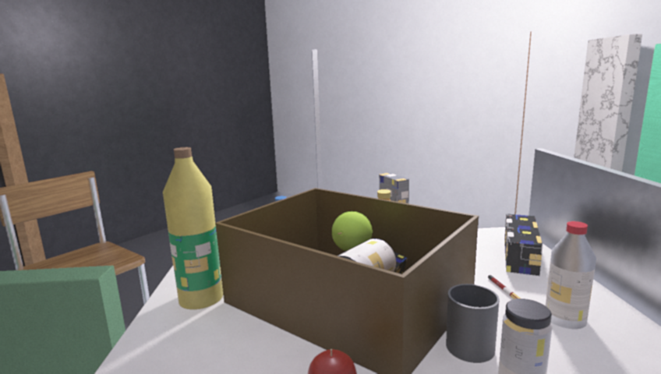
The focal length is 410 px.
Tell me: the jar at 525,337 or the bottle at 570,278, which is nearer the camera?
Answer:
That's the jar.
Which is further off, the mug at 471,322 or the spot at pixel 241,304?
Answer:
the spot at pixel 241,304
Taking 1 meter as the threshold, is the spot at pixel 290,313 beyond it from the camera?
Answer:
No.
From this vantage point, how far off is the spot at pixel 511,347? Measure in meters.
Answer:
Maybe 0.54 meters.
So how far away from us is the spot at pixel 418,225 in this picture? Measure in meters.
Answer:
The depth is 0.85 meters.
